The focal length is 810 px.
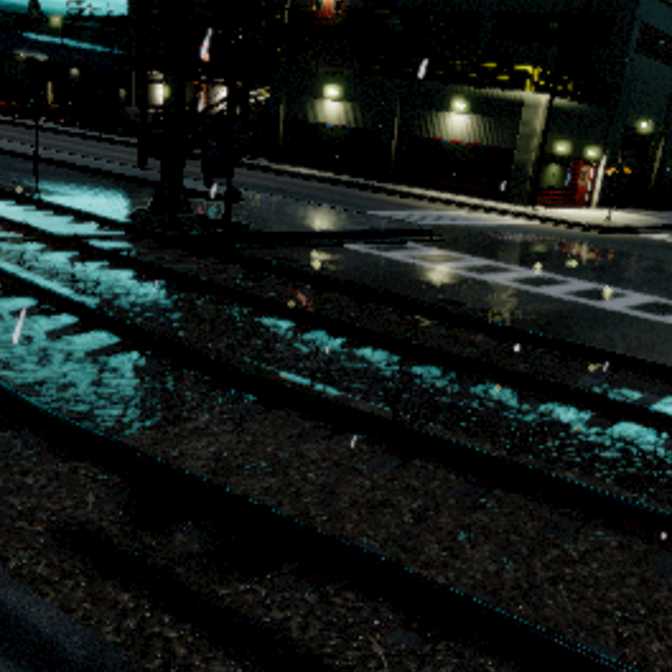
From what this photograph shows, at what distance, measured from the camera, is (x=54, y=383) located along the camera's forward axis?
790 centimetres

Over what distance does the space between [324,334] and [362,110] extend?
35842 millimetres

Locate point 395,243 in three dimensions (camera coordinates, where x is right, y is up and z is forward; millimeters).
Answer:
(1655, 2316, 22020)

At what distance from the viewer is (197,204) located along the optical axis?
2287cm

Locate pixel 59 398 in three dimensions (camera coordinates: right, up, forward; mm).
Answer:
(-2450, -608, 7508)

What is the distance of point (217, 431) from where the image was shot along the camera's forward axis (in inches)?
278

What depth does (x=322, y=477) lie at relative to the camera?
6.30 m

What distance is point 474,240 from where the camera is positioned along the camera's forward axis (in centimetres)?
2497

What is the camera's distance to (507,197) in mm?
39214

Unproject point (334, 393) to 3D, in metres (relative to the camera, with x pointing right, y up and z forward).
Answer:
(0.01, -0.66, 8.83)

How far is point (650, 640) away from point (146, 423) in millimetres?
4529

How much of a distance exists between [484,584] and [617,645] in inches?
35.0

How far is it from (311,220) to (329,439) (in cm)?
1595

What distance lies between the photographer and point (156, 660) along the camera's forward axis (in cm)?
405

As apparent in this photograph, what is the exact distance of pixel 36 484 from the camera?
5758 mm

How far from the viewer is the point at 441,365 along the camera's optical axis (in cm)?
946
